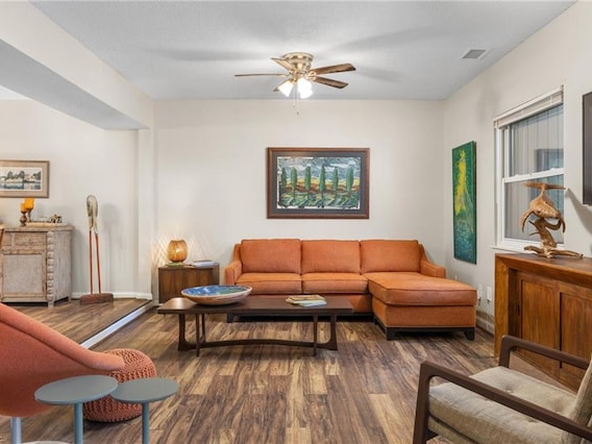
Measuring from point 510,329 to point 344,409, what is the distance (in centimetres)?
140

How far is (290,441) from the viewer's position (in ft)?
7.22

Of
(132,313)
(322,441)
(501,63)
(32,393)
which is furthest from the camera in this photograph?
(132,313)

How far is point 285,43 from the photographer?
12.0 ft

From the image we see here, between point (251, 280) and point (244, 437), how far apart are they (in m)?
2.49

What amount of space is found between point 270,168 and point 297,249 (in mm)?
1105

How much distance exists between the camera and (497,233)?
13.8 ft

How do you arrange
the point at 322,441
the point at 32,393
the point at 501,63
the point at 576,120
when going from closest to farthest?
the point at 32,393, the point at 322,441, the point at 576,120, the point at 501,63

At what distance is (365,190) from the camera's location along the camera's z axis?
18.1 ft

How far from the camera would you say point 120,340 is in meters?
4.04

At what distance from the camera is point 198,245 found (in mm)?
5520

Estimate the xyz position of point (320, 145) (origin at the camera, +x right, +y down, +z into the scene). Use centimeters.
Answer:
(32, -99, 553)

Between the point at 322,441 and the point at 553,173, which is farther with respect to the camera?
the point at 553,173

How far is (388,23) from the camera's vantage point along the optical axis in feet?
10.8

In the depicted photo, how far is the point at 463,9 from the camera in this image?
3.07 meters

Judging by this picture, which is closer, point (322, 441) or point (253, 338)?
point (322, 441)

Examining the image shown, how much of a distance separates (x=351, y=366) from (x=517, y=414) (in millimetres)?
1834

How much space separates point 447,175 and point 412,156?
508mm

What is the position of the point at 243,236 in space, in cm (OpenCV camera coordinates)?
(-68, 18, 553)

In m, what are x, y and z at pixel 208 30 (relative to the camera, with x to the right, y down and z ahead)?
(-0.69, -1.52, 3.41)

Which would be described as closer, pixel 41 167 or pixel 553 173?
pixel 553 173

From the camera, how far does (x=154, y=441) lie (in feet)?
7.24

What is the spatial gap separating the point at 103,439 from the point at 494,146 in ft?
13.2
